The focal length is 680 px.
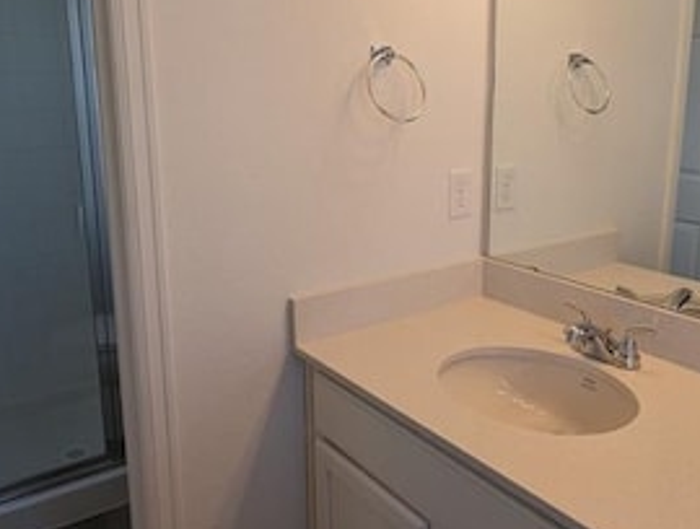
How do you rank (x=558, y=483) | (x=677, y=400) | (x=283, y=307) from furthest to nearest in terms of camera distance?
(x=283, y=307) > (x=677, y=400) > (x=558, y=483)

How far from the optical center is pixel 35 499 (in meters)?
2.35

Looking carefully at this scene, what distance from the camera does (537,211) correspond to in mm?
1718

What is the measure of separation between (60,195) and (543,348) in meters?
2.01

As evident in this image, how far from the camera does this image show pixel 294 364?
153 cm

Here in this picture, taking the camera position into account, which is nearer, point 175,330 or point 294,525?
point 175,330

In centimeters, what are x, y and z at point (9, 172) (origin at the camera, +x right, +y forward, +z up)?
(-128, 264, 36)

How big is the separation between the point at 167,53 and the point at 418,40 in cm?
58

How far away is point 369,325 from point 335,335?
92 millimetres

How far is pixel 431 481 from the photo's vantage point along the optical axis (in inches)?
46.9

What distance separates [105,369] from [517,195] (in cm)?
168

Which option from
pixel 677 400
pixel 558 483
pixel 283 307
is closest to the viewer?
pixel 558 483

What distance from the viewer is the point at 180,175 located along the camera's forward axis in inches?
50.8

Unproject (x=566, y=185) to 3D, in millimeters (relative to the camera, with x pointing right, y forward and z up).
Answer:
(549, 1673, 205)

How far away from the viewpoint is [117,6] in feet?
3.79

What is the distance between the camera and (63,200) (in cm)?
270

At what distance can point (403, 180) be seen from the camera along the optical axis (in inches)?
62.1

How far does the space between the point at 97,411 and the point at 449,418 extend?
74.4 inches

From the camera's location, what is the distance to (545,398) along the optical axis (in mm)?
1483

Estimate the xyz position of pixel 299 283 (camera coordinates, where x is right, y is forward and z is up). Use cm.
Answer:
(-10, 149, -3)

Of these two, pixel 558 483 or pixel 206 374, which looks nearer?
pixel 558 483

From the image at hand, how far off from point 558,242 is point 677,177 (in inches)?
13.1

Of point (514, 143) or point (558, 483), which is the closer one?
point (558, 483)
